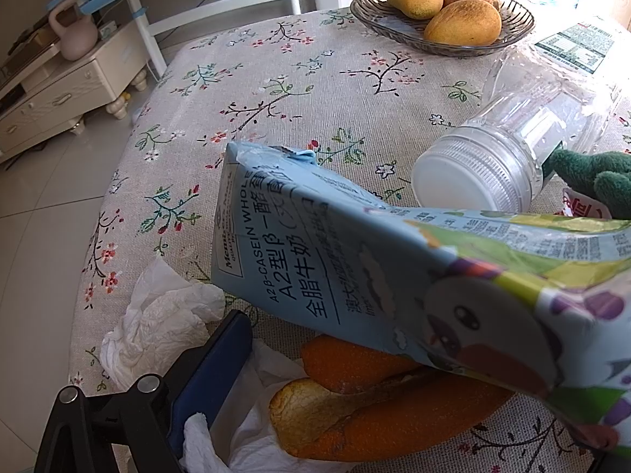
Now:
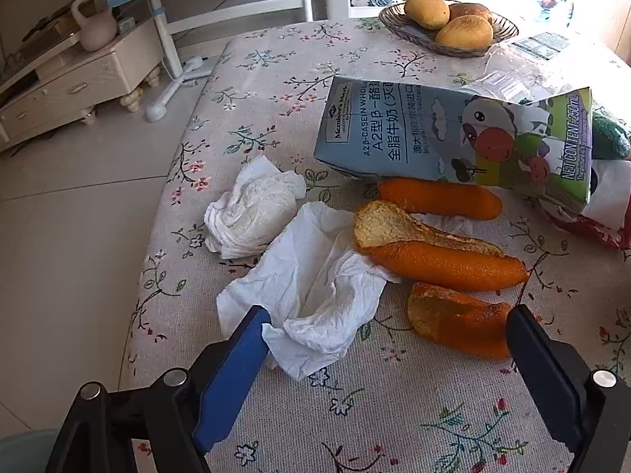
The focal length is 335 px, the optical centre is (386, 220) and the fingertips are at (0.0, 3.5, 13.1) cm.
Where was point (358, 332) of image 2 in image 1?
out of view
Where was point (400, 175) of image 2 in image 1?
[334, 337]
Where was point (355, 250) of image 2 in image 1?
[274, 436]
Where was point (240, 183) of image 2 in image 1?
[136, 305]
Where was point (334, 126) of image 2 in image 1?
[221, 247]
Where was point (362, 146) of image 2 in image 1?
[264, 287]
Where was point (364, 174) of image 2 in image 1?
[286, 320]
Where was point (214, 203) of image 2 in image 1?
[112, 333]
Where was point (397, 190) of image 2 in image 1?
[327, 365]
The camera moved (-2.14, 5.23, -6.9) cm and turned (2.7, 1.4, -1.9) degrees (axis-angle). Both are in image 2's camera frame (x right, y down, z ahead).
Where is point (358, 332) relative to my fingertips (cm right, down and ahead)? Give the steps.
Match in image 1: out of view, so can't triangulate
Depth by eye ≈ 13.3 cm
Right of the camera ≈ -1.1 cm
Down from the camera ≈ 4.6 cm
From the fingertips = (right, down, depth) - fingertips = (-1.1, 4.6, 13.3) - (0.0, 3.5, 13.1) = (-1.1, 1.1, 0.2) cm
Between the fingers? maybe
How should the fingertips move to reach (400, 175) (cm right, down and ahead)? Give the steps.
Match in image 1: (334, 337)
Lens distortion: small
Without the rotation = (334, 337) rotated by (-2.7, -1.4, 1.9) degrees = (320, 354)
Shift in y = 354 - 175 = 179 px
Pixels from centre = 354 - 220 = 134 px
Depth = (focal length * move down - pixels from centre * move ahead) / shift = (335 * 5.23 - 134 * (-6.9)) / 179 = (1752.05 - (-924.6)) / 179 = 2676.65 / 179 = 15.0 cm
Right of the camera = (x - centre x) * depth / focal length = (400 - 386) * 15.0 / 335 = 0.6 cm
Down from the camera = (y - centre y) * depth / focal length = (175 - 220) * 15.0 / 335 = -2.0 cm
From the fingertips = (right, down, depth) - fingertips = (0.6, -2.0, 15.0) - (0.0, 3.5, 13.1) = (0.6, -5.5, 1.9) cm
Between the fingers? no
